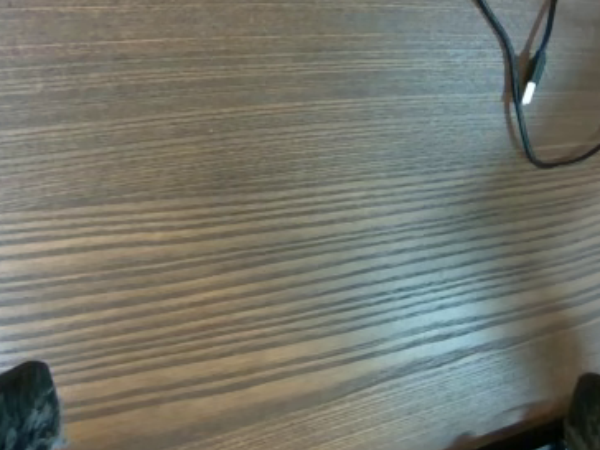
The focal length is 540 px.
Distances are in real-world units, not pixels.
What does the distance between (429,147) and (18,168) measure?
0.22 metres

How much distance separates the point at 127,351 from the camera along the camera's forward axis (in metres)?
0.29

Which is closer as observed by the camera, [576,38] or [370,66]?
[370,66]

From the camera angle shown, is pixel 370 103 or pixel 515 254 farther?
pixel 515 254

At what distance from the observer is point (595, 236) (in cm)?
39.0

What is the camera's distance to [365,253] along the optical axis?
32.0 cm

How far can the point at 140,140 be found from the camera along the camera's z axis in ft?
0.84

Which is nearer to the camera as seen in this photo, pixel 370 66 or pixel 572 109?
pixel 370 66

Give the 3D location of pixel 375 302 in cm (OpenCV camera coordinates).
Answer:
(4.7, 4.8, 33.4)

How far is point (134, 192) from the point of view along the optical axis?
26.1 cm

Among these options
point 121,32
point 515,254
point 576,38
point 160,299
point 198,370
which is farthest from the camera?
point 515,254

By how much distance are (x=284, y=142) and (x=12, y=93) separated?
0.13 m

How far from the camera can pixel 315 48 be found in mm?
271

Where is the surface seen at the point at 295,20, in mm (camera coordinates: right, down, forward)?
(-2, -102, 264)

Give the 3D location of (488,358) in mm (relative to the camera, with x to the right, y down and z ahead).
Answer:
(137, 97, 386)

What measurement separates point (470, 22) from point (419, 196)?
4.14 inches

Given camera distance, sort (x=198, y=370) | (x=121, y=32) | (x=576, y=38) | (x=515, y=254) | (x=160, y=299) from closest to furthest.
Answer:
(x=121, y=32) → (x=160, y=299) → (x=198, y=370) → (x=576, y=38) → (x=515, y=254)

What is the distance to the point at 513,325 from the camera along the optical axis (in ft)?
1.26

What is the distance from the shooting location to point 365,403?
14.01 inches

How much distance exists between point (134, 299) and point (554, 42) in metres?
0.29

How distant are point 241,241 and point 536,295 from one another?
229mm

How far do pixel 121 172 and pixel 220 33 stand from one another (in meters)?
0.08

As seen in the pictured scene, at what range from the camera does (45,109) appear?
23.7 centimetres
